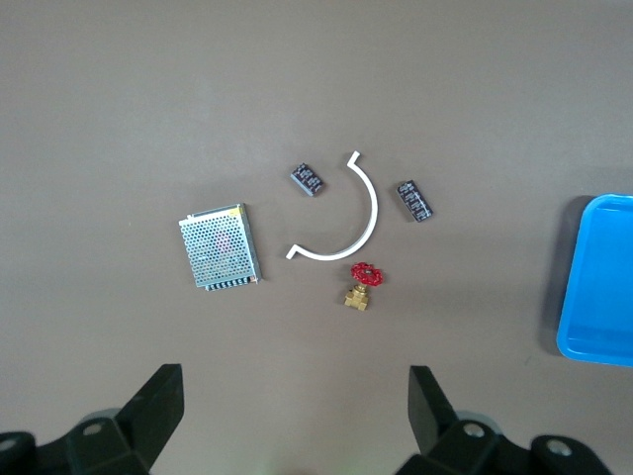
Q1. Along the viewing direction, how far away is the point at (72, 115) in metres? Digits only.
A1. 0.62

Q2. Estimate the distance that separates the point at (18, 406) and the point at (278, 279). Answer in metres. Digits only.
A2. 0.55

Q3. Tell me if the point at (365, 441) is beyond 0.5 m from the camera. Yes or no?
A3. Yes.

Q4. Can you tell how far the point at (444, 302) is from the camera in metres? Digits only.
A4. 0.63

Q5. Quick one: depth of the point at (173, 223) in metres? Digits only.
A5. 0.64

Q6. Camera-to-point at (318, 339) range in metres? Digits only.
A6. 0.65

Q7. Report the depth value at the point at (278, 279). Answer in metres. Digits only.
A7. 0.64

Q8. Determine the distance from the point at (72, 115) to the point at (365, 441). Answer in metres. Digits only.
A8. 0.74

